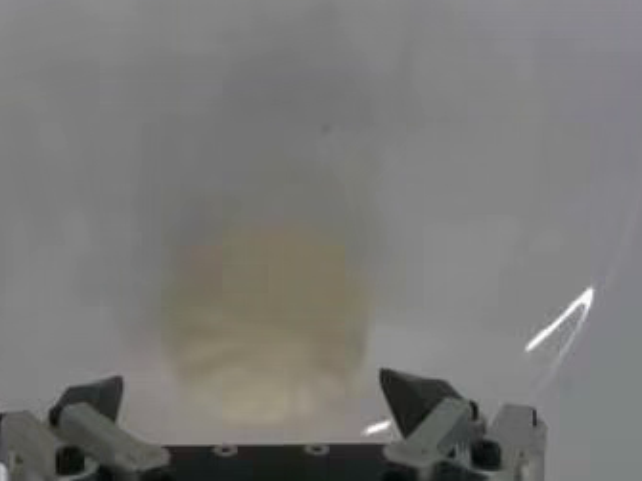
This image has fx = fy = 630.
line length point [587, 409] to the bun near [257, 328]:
18.1 cm
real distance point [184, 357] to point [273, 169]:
8.3 cm
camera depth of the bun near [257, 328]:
25.7 cm
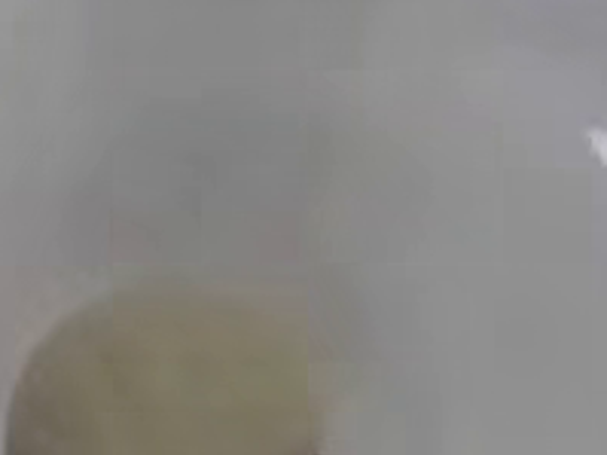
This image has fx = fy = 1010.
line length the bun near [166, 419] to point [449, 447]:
11.6 cm
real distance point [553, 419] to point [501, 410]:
1.7 cm
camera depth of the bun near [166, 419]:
22.0 cm
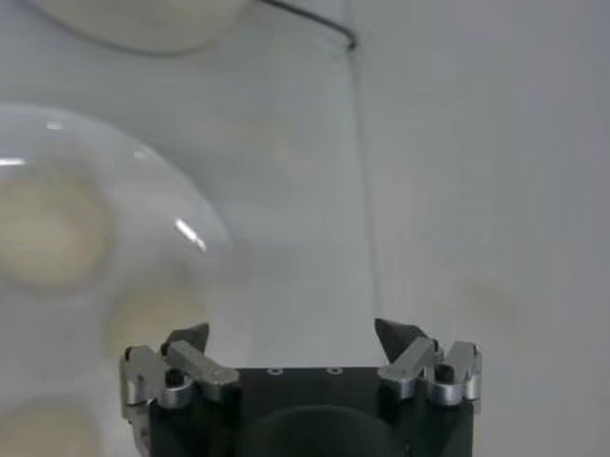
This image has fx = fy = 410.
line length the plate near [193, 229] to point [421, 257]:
28.4 cm
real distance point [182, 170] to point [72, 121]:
10.2 cm
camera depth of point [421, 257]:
50.5 cm
